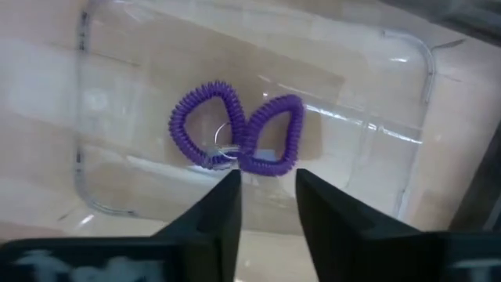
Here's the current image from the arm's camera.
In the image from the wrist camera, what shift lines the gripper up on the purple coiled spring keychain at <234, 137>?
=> Correction is 2.0 centimetres to the left and 0.1 centimetres up.
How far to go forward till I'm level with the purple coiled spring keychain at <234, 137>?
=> About 5.6 centimetres, forward only.
